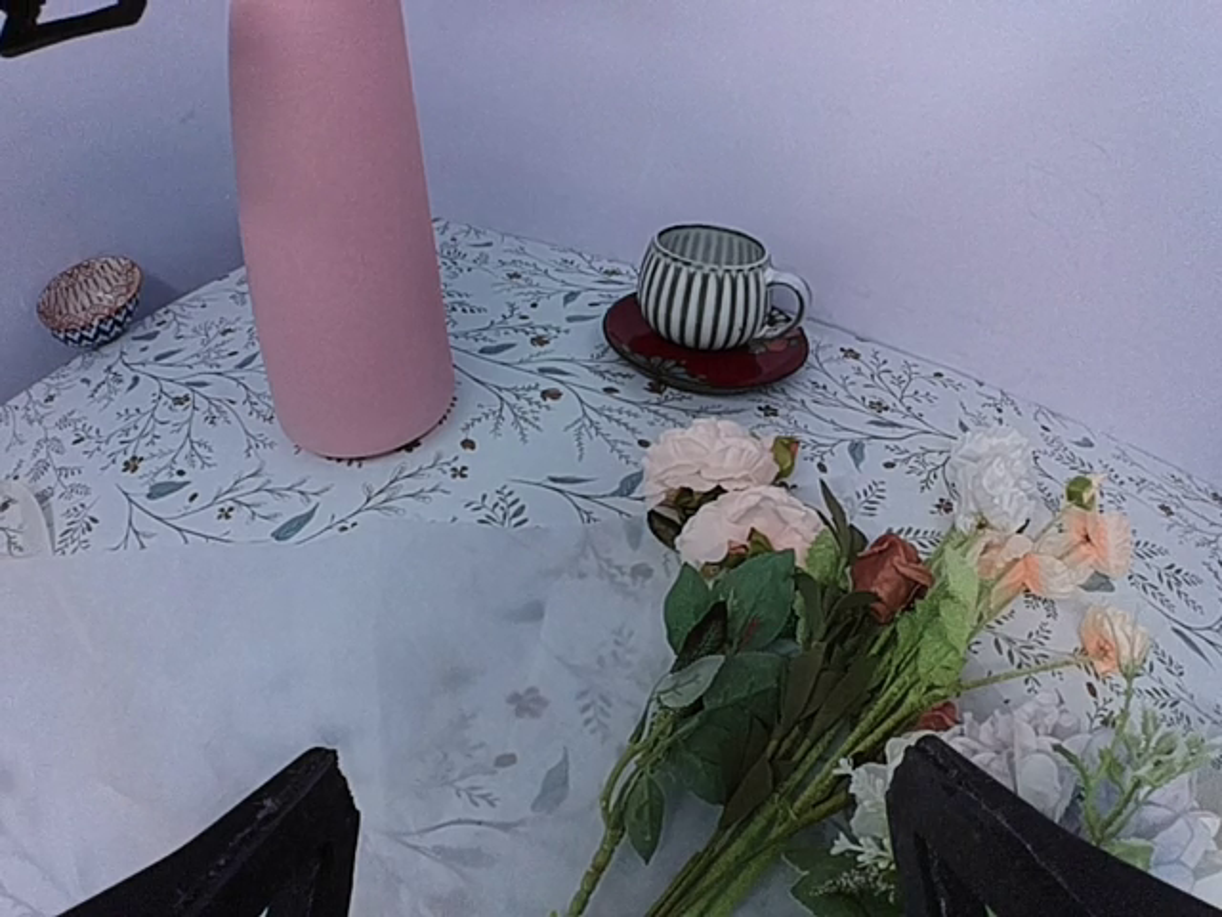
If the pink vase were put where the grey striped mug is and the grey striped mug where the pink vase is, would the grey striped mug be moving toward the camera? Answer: yes
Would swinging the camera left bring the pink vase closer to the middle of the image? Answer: yes
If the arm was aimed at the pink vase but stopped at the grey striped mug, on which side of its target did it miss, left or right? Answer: right
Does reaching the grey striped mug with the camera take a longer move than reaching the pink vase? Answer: yes
